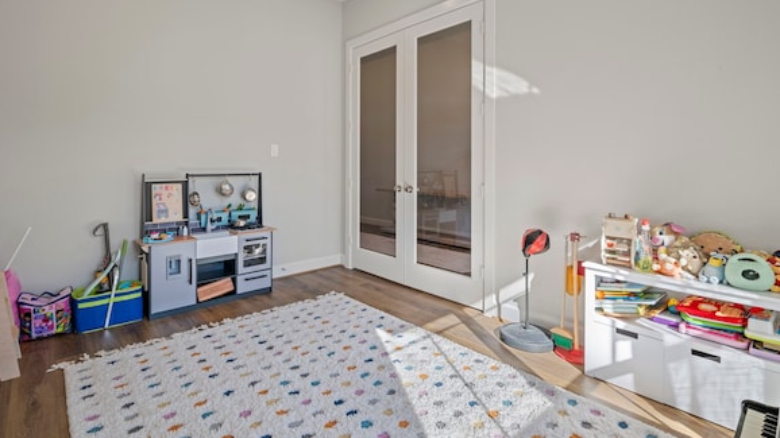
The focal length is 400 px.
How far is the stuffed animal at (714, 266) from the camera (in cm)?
181.6
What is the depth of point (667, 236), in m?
2.049
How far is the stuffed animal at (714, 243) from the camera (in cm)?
191.4
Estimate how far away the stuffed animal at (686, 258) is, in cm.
191.7
